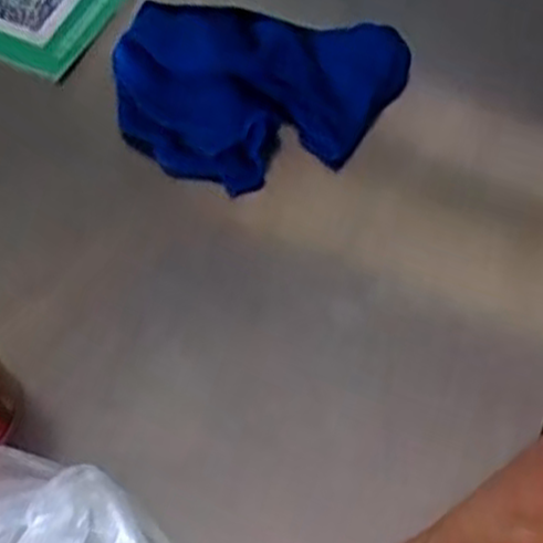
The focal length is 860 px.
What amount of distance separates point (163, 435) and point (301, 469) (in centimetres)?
7.4

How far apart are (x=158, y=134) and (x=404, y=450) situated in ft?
0.79

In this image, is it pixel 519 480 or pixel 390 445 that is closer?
pixel 519 480

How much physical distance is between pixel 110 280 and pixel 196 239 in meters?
0.05

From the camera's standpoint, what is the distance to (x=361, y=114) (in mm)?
523

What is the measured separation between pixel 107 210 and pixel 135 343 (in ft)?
0.31

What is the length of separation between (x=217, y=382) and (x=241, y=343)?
2.5 cm

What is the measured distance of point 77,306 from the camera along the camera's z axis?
0.49 m

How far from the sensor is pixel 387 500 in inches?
16.54

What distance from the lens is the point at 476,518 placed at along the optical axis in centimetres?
24.9

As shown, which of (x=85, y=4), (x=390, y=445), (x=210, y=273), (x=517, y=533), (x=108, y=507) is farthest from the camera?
(x=85, y=4)

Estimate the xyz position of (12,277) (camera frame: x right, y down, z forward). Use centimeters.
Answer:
(-14.8, 0.4, 49.9)

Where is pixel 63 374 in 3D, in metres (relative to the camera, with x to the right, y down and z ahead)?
(-0.112, 0.056, 0.464)

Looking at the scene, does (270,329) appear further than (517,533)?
Yes

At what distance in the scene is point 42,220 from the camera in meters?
0.52

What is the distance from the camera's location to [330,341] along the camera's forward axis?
0.46m

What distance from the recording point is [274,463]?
43.4 cm

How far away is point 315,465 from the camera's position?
1.412 ft

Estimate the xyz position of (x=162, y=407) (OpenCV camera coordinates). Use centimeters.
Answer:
(-5.7, 7.1, 44.6)

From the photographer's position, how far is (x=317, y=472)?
43.0cm

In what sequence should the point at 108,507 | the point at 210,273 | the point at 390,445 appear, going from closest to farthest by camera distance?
the point at 108,507 < the point at 390,445 < the point at 210,273

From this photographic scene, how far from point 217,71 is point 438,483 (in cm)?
27.6
